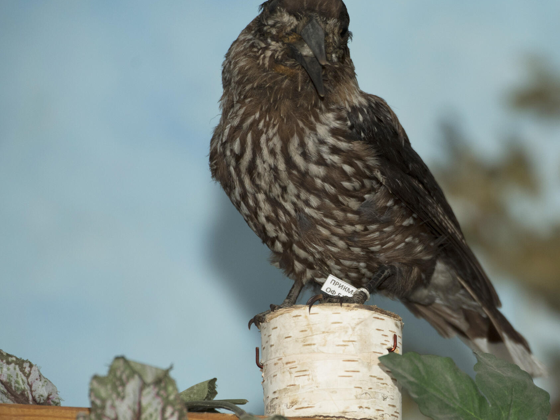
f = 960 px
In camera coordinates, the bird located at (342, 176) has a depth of 545 millimetres.
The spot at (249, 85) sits 554 millimetres from the camera.
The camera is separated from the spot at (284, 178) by 537 millimetres.
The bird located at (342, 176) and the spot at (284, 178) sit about 34 millimetres from each other.
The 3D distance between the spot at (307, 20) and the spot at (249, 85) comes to 55 millimetres.
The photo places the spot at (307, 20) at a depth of 525 millimetres.
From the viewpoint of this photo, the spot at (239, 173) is 550 millimetres away.
